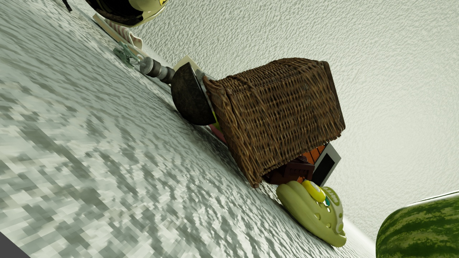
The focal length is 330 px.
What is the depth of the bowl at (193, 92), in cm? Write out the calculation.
Endpoints: (179, 67), (209, 124)
Physical size ≈ 12.0 cm
Size in pixels = √((209 - 179)² + (124 - 67)²) = 64 px
Distance = focal length · physical size / size in pixels = 330 · 12.0 / 64 = 61.9 cm
